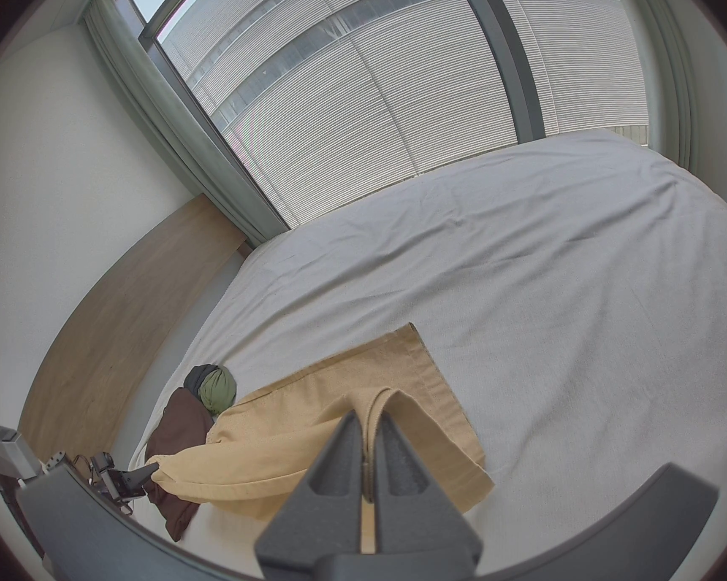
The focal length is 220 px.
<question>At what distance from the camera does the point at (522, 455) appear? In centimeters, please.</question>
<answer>15.6 centimetres</answer>
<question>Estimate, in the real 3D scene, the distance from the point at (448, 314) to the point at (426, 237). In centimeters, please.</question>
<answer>23.8 centimetres</answer>
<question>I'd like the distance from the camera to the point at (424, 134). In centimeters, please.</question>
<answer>86.1 centimetres</answer>
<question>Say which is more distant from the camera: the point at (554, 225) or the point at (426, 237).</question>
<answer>the point at (426, 237)</answer>
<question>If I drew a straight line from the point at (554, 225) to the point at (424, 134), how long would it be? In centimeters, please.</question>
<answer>79.6 centimetres</answer>
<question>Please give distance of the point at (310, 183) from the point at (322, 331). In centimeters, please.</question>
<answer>95.1 centimetres</answer>
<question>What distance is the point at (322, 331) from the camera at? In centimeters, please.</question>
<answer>44.3 centimetres</answer>
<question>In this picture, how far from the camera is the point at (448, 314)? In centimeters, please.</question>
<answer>32.9 centimetres</answer>
